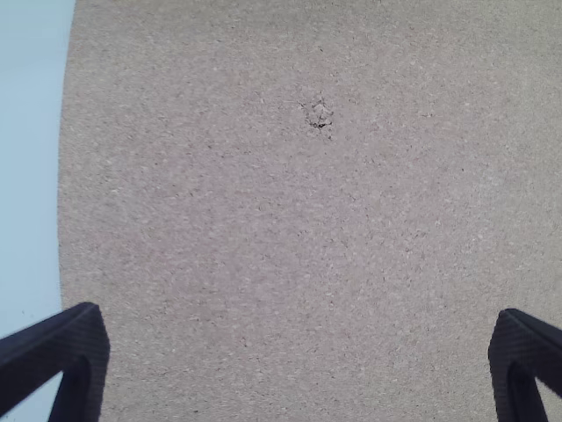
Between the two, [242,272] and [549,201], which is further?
[549,201]

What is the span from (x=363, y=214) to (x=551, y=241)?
10.6 cm

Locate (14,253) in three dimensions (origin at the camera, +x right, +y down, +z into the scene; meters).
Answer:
(-0.137, 0.016, 0.190)

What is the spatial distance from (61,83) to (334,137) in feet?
0.44

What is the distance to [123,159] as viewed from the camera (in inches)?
7.78

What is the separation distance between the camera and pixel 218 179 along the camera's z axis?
0.666 ft

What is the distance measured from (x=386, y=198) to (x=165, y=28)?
0.423 ft

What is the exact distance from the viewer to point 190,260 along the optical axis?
0.20 metres

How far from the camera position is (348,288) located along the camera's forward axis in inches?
8.24

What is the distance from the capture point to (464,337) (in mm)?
216

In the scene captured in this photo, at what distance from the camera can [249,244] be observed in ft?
0.67

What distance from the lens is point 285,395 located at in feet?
0.67

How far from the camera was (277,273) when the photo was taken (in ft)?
0.67

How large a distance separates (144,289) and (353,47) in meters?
0.14

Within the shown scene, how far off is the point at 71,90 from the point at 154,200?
68mm

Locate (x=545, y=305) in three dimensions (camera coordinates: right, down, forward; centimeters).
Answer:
(12.9, 4.5, 22.3)

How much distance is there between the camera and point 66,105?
7.67 inches

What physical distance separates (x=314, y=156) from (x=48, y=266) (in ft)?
0.43

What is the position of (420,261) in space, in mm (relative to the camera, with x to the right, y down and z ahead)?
(53, 19, 214)

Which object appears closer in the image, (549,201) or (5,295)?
(5,295)
